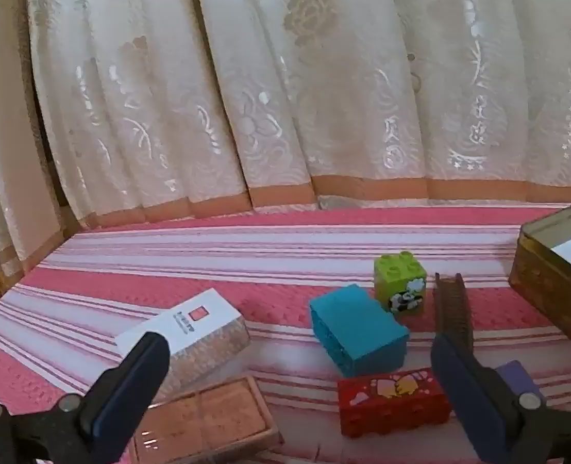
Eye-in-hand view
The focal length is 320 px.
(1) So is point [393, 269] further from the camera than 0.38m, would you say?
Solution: No
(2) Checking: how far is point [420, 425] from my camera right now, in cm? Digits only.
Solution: 13.8
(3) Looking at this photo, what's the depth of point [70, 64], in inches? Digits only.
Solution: 14.4
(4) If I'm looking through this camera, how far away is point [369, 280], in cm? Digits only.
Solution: 27.1
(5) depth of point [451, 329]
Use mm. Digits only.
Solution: 182
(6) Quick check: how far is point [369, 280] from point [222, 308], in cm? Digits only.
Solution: 14.1
